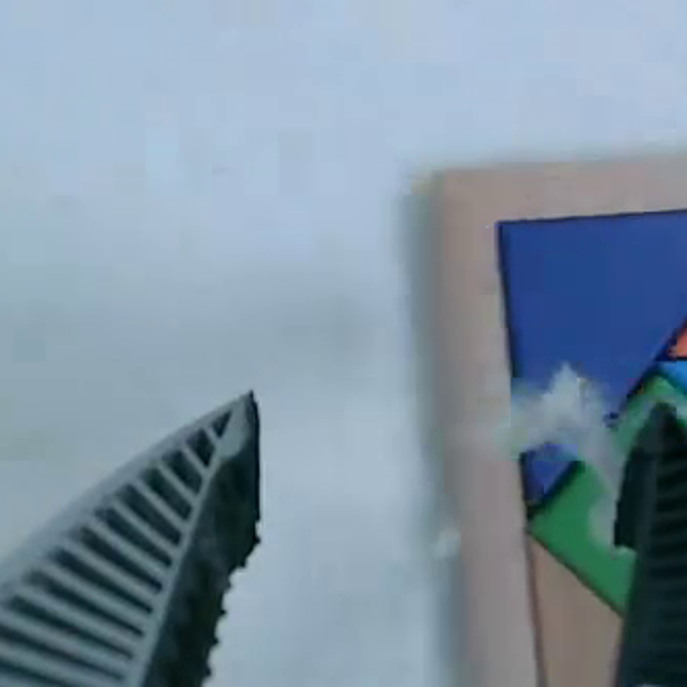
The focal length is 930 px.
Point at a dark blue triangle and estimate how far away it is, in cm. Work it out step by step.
Location: (605, 291)
Endpoints: (635, 215), (644, 375)
Size in pixels = sqrt((644 - 635)^2 + (375 - 215)^2) = 160 px
Real size ≈ 2.9 cm
Distance = focal length * real size / size in pixels = 930 * 2.9 / 160 = 16.9 cm
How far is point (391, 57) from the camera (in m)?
0.178
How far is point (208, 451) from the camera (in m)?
0.117
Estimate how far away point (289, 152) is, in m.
0.177
